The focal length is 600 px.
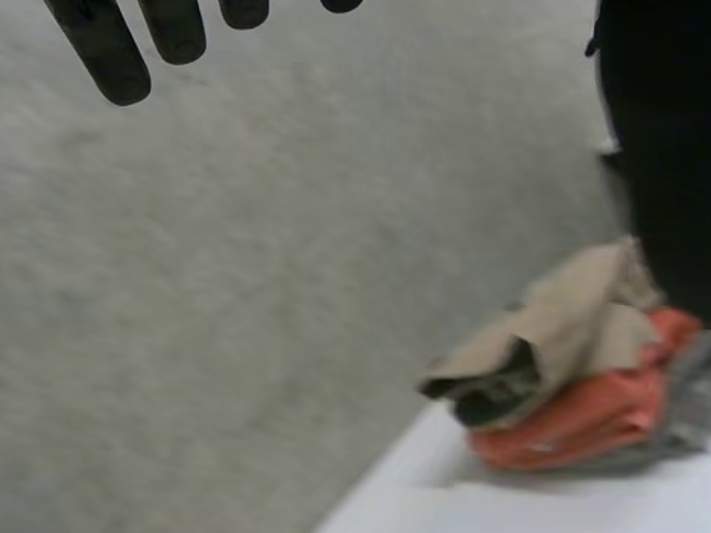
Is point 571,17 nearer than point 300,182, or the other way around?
point 300,182

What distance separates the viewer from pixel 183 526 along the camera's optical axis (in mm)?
664

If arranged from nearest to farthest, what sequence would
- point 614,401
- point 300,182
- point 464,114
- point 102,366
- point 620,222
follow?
point 614,401
point 102,366
point 300,182
point 464,114
point 620,222

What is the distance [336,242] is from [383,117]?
294 mm

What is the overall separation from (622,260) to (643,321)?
0.07m

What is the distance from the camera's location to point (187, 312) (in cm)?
73.1

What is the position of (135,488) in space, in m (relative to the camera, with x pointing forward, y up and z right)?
(0.642, -0.235, -0.232)

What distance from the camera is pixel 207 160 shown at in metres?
0.81

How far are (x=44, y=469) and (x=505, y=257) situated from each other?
895 millimetres

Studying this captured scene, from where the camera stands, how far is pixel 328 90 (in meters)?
1.00

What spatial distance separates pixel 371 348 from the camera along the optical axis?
2.992 feet

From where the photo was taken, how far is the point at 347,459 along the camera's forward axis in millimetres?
829

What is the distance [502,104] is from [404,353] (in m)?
0.71

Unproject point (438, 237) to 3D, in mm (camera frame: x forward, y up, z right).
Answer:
(1088, 54, 151)

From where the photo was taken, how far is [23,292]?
0.62 meters

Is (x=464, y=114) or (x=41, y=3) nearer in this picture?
(x=41, y=3)

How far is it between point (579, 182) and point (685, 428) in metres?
1.10

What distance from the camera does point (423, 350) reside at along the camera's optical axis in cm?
98.3

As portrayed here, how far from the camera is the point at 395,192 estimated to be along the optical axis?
1.05 m

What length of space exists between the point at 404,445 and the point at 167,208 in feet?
1.53

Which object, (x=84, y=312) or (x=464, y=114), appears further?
(x=464, y=114)

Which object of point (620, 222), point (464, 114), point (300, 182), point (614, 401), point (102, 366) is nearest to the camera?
point (614, 401)

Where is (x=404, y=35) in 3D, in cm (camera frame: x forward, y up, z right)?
(119.2, 47.2, 10.1)
